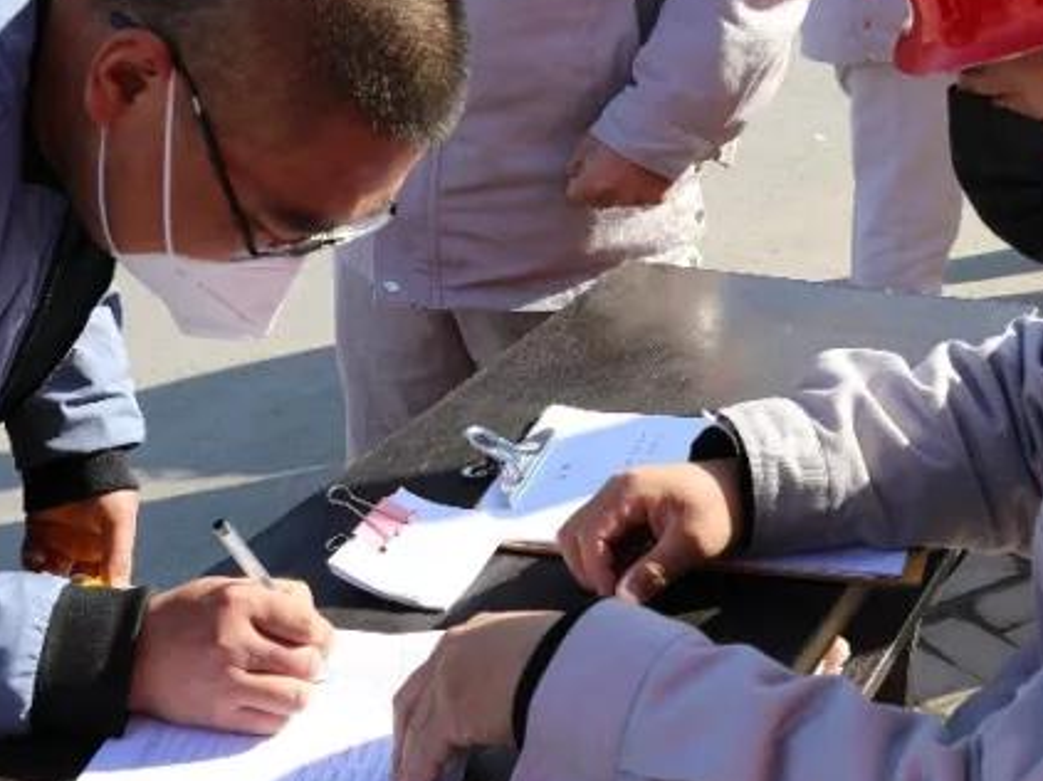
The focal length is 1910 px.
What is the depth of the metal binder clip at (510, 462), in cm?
205.1
